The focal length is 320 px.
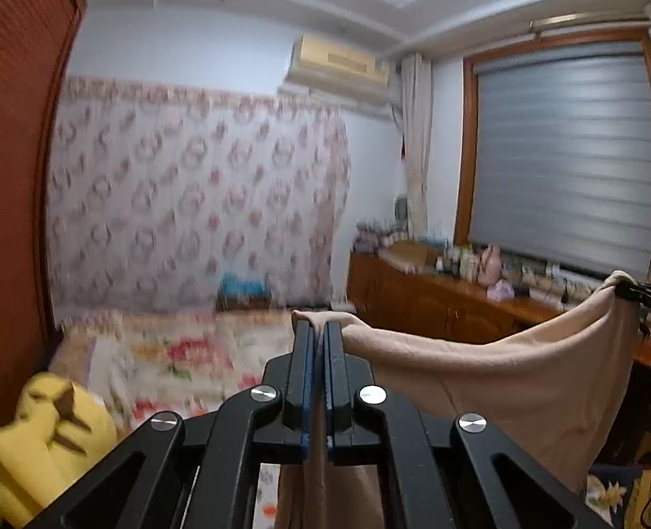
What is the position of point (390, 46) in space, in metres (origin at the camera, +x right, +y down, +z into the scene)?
(0.551, -1.814, 2.214)

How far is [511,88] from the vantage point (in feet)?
5.54

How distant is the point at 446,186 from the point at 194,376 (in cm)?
211.4

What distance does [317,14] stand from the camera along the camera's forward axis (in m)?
1.86

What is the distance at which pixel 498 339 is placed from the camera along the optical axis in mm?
1438

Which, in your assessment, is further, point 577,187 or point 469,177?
point 469,177

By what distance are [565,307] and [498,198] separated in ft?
2.88

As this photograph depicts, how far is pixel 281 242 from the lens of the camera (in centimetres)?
231.7

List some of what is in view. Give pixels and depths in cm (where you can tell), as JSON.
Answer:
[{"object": "peach garment", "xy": [525, 383], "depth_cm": 13.1}, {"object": "window blind", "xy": [567, 159]}, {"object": "yellow plush toy", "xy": [40, 451]}]

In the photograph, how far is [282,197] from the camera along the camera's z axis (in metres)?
2.25

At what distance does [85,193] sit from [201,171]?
810 mm

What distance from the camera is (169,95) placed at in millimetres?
1717

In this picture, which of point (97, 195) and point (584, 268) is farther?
point (97, 195)

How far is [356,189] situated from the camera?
254.4cm

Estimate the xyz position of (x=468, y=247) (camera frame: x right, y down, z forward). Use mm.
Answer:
(1035, -119, 2185)

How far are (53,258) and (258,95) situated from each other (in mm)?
1806

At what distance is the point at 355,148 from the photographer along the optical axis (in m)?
2.46
